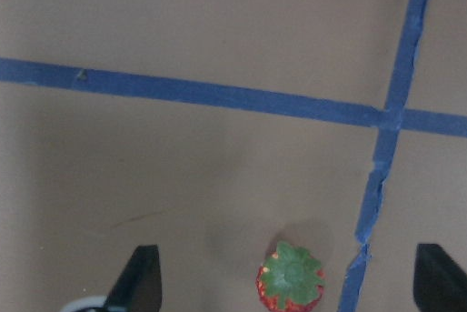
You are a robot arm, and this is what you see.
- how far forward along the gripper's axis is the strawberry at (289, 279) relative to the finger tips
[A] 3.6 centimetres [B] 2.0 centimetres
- B
